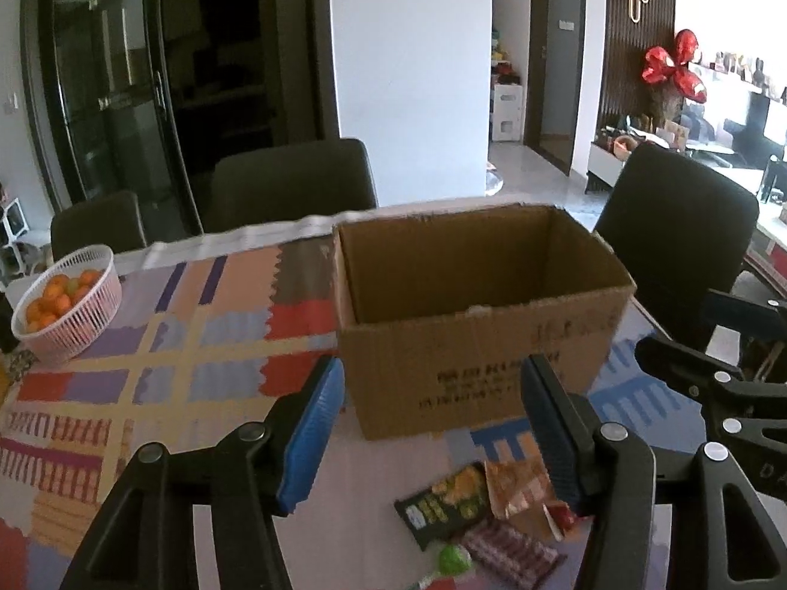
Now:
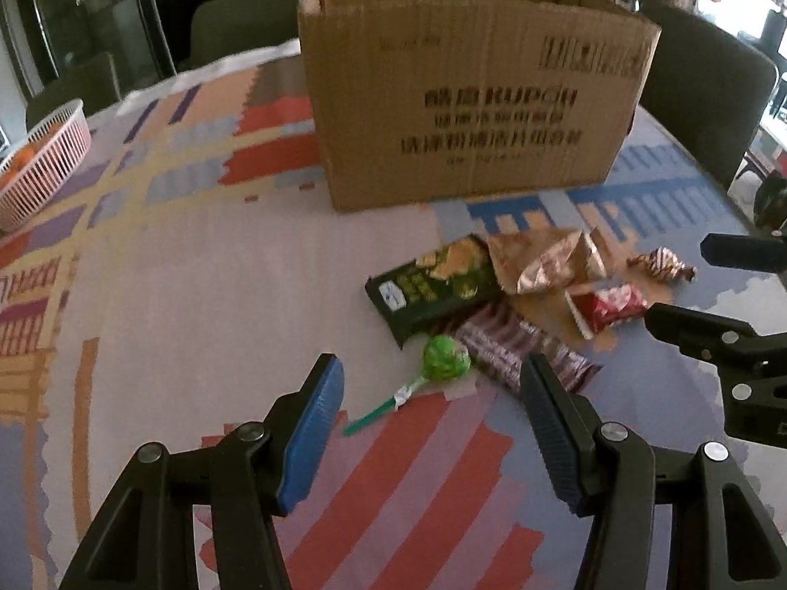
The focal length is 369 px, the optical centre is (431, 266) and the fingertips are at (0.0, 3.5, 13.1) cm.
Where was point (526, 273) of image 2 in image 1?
[512, 501]
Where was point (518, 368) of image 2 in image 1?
[505, 562]
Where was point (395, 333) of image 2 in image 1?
[418, 540]
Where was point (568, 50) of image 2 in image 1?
[553, 328]
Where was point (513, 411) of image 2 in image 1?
[502, 588]
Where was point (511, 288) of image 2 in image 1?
[501, 513]
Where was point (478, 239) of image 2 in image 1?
[479, 467]
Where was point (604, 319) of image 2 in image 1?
[571, 524]
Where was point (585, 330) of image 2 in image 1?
[556, 533]
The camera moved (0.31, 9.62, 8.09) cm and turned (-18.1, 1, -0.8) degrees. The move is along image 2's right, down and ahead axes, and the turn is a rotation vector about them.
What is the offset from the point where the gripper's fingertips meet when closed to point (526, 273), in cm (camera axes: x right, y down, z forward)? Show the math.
Same point in image 1: (512, 501)
Lens distortion: too large to triangulate
Estimated depth ~ 20.1 cm
Right of the camera = (x - centre x) * depth / focal length = (526 - 431) * 20.1 / 369 = 5.2 cm
Down from the camera = (y - centre y) * depth / focal length = (273 - 266) * 20.1 / 369 = 0.4 cm
From the fingertips = (right, down, depth) - fingertips = (5.2, 0.4, 20.1) - (0.0, 3.5, 13.1) = (5.2, -3.1, 7.0) cm
Would the fingertips close on that exact spot? no
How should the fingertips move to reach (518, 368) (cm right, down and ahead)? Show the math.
Same point in image 1: (505, 562)
Lens distortion: too large to triangulate
Estimated depth ~ 19.3 cm
Right of the camera ~ 4.8 cm
Down from the camera ~ 5.6 cm
From the fingertips = (right, down, depth) - fingertips = (4.8, 5.6, 19.3) - (0.0, 3.5, 13.1) = (4.8, 2.1, 6.2) cm
Would the fingertips close on that exact spot? no
